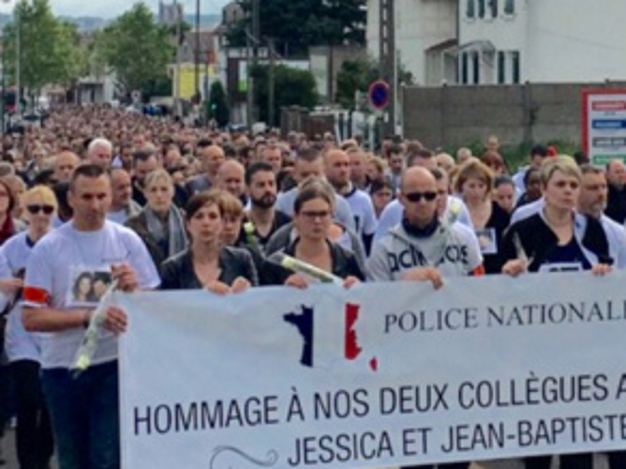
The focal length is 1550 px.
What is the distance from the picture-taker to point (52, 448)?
10159mm

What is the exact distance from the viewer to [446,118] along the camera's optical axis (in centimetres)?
4042

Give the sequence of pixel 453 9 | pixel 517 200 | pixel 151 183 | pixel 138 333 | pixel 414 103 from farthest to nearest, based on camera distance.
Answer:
1. pixel 453 9
2. pixel 414 103
3. pixel 517 200
4. pixel 151 183
5. pixel 138 333

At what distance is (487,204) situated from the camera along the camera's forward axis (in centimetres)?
1101

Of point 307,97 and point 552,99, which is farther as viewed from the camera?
point 307,97

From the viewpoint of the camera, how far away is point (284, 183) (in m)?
14.2

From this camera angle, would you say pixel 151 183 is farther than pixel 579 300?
Yes

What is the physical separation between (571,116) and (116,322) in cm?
3474

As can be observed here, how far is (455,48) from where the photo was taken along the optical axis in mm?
61025

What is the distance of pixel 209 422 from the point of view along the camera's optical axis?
743 centimetres

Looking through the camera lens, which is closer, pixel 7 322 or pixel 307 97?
pixel 7 322

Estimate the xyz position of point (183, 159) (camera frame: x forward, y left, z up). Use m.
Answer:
(17.97, 1.50, 0.87)

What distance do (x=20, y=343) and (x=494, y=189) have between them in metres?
3.82

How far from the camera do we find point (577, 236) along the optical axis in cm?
821

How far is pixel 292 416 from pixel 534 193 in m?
5.74

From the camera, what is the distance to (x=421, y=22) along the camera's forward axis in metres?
64.6

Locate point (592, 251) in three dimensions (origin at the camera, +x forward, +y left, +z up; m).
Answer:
(8.21, -1.49, -0.09)

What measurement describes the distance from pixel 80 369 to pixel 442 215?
7.60 ft

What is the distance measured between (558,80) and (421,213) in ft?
145

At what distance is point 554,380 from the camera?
789 centimetres

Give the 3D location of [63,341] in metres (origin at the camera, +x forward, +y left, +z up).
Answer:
(7.38, 1.18, -0.51)

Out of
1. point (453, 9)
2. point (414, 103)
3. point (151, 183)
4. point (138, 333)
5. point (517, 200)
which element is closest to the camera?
point (138, 333)

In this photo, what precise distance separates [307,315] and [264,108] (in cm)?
6196
